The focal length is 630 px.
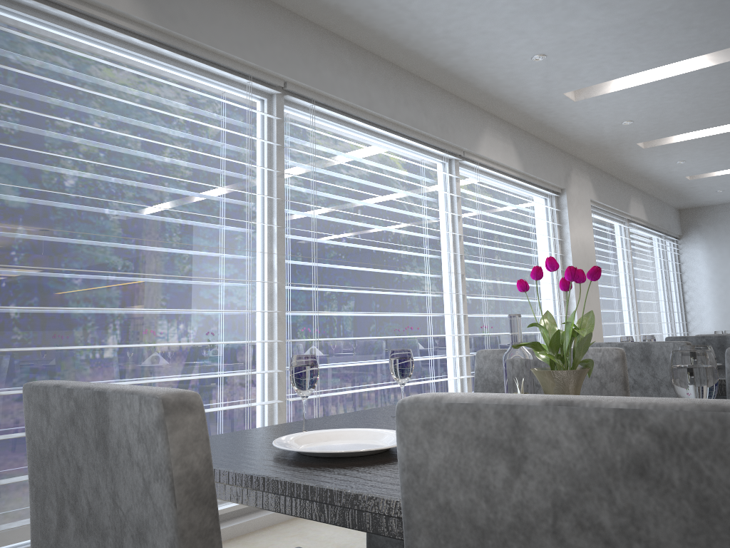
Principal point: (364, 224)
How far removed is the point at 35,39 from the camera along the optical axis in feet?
7.61

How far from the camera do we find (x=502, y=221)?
5.22 m

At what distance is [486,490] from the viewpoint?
0.42m

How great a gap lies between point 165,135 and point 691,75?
11.6 ft

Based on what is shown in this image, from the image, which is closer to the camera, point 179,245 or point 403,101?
point 179,245

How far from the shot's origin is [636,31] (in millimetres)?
3667

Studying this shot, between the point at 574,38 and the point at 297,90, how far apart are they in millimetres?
1689

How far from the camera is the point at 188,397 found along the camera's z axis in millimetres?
560

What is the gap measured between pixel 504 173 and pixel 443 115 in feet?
3.48

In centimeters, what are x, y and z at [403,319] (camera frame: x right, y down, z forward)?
(25, 60, 399)

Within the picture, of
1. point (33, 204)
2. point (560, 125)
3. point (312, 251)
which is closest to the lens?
point (33, 204)

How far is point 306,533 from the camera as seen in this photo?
264 centimetres

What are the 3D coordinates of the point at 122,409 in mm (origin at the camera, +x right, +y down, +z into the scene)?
(-228, 174, 593)

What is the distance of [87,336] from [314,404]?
1.29 metres

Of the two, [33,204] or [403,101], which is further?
[403,101]

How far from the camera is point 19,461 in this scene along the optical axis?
2.18 meters

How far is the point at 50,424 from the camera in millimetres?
722

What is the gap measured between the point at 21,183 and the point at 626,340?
7.75 feet

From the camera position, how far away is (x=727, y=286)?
8752 mm

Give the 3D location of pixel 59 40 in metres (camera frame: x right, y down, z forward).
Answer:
(-1.21, -0.73, 2.49)

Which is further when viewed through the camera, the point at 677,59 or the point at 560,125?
the point at 560,125

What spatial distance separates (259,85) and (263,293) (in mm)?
1037

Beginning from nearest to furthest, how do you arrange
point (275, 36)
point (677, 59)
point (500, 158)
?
point (275, 36), point (677, 59), point (500, 158)
